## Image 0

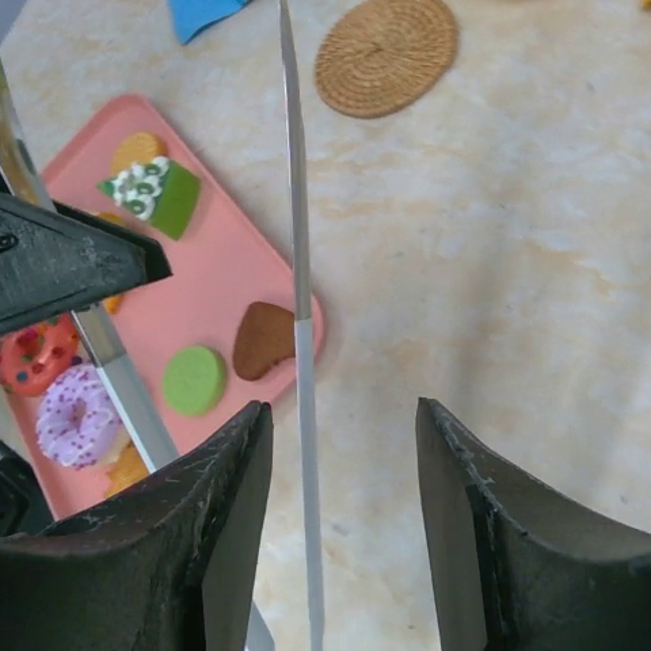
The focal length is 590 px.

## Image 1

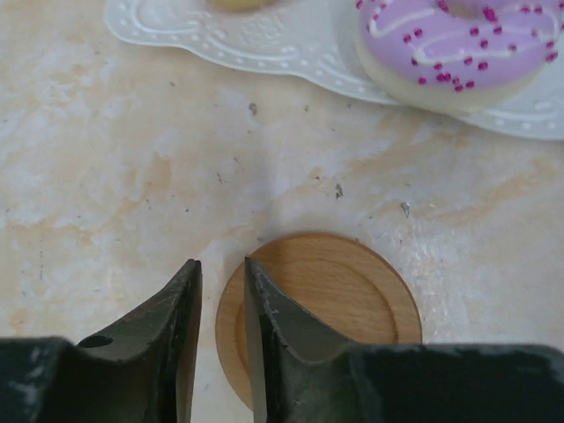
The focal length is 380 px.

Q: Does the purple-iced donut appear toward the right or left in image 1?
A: right
